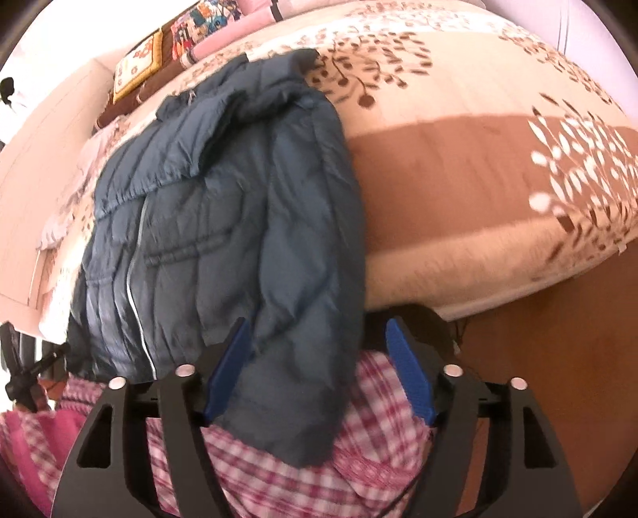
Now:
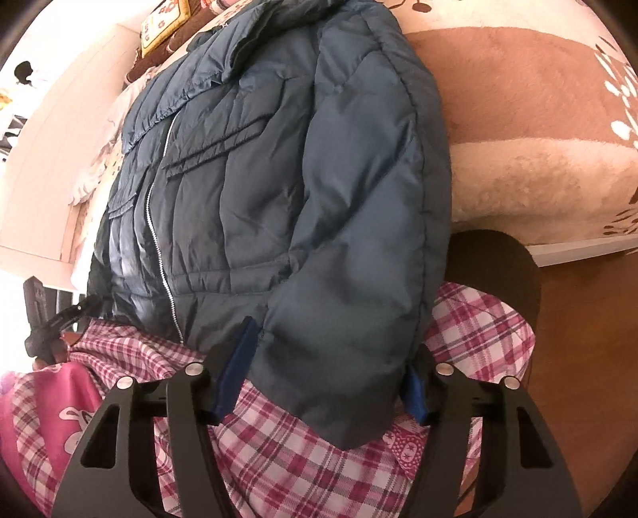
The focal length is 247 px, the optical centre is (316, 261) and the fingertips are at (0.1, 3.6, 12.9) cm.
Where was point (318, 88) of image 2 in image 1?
[267, 207]
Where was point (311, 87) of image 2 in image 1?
[265, 204]
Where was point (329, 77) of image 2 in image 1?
[277, 196]
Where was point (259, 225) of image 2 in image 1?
[229, 320]
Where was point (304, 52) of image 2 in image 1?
[260, 161]
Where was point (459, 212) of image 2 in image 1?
[378, 303]
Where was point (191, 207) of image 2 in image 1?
[171, 296]
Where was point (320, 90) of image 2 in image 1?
[269, 209]
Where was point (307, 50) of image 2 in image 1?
[263, 158]
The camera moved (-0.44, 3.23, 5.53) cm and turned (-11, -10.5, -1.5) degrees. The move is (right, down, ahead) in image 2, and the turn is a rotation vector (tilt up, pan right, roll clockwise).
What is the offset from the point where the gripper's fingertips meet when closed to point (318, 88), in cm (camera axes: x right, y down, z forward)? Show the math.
Same point in image 1: (267, 207)
Lens distortion: too large to triangulate
Estimated depth ≈ 14.0 cm
Right of the camera ≈ 0.2 cm
Down from the camera ≈ -12.0 cm
From the fingertips = (right, down, depth) - fingertips = (0.2, -12.0, 14.0) - (0.1, 3.6, 12.9) = (0.1, -15.6, 1.1) cm
Between the fingers? no
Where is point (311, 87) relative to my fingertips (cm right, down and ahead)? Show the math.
Same point in image 1: (265, 204)
Lens distortion: too large to triangulate
Estimated depth ≈ 14.1 cm
Right of the camera ≈ -0.4 cm
Down from the camera ≈ -12.2 cm
From the fingertips = (right, down, depth) - fingertips = (-0.4, -12.2, 14.1) - (0.1, 3.6, 12.9) = (-0.5, -15.8, 1.2) cm
Between the fingers? no
